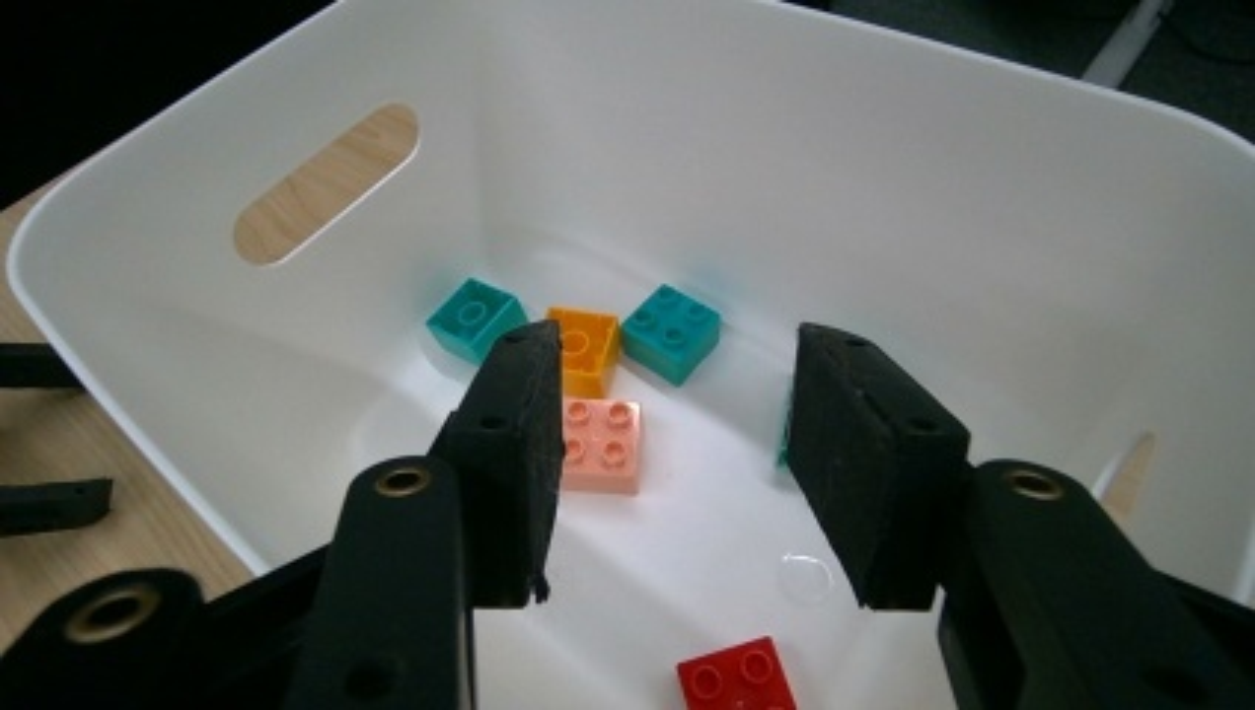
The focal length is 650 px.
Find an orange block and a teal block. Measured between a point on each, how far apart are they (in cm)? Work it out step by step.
Orange block: at (599, 421), depth ≈ 25.6 cm
Teal block: at (480, 312), depth ≈ 28.9 cm
Offset across the image ≈ 7.1 cm
Depth offset = 28.9 − 25.6 = 3.3 cm
Straight-line distance = √(offset across the image² + depth offset²) = √(7.1² + 3.3²) = 7.8 cm
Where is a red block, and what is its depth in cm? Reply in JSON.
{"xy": [735, 675], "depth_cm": 19.7}
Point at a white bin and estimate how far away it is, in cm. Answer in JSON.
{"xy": [874, 184], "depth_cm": 19.7}
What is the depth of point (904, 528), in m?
0.075
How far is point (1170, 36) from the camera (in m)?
1.396
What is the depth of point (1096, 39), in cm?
142.5
